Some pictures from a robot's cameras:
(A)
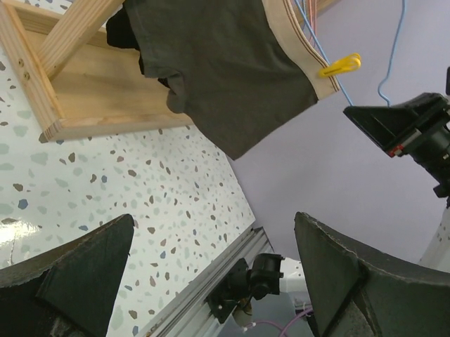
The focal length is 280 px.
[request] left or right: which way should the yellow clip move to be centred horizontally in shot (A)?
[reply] left
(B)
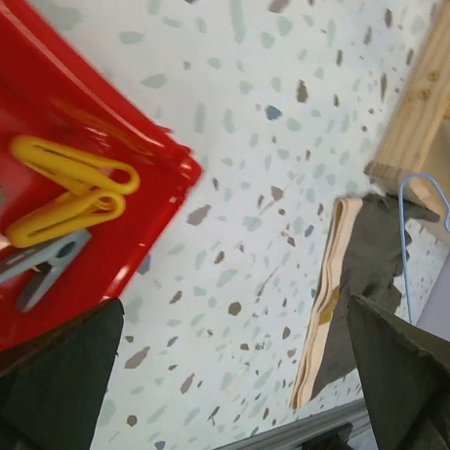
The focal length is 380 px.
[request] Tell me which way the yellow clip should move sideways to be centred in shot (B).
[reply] right
